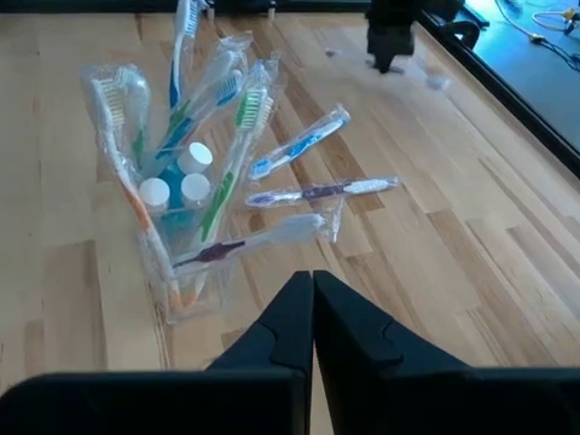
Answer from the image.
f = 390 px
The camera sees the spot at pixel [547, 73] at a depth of 2.680m.
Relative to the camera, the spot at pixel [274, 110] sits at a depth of 0.523m.
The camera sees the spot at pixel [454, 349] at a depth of 0.359m.
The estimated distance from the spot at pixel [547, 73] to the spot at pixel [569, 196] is 2.729m.
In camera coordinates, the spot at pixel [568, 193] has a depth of 0.533m.
